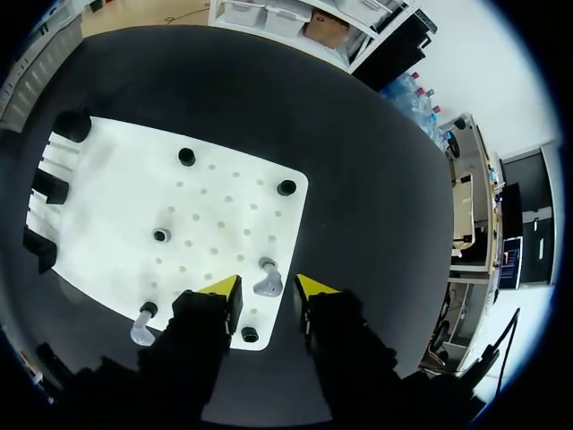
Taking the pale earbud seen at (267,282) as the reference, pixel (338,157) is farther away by 3 in.
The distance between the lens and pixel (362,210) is 7 in.
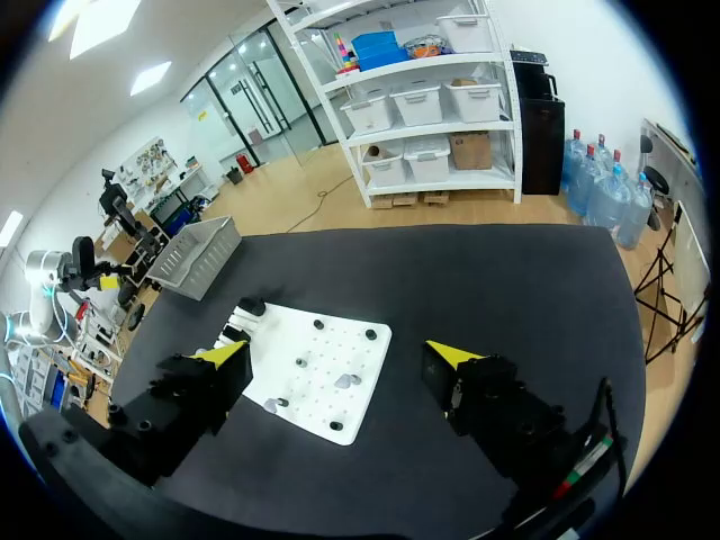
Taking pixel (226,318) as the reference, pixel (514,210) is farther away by 33 in.
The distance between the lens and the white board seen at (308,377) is 11 in.
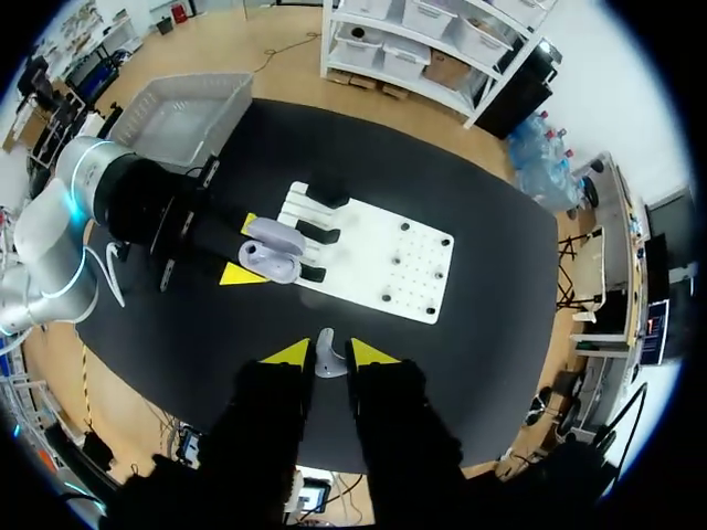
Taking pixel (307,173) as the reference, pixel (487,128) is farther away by 39 in.
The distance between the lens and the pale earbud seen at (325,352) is 4 in.
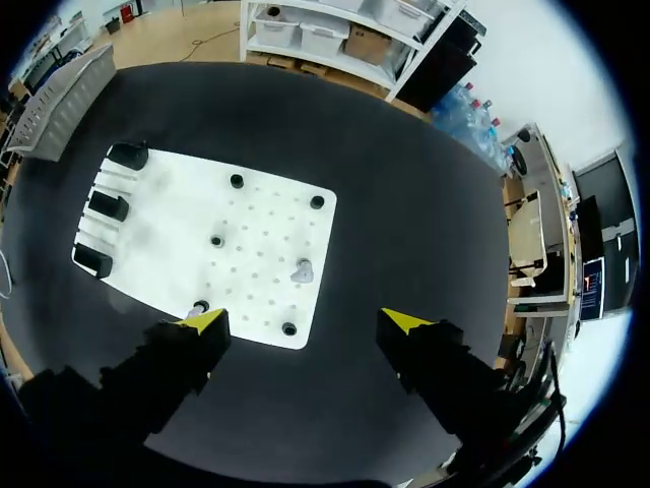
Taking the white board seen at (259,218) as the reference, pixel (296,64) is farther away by 40 in.
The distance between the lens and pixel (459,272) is 10 in.
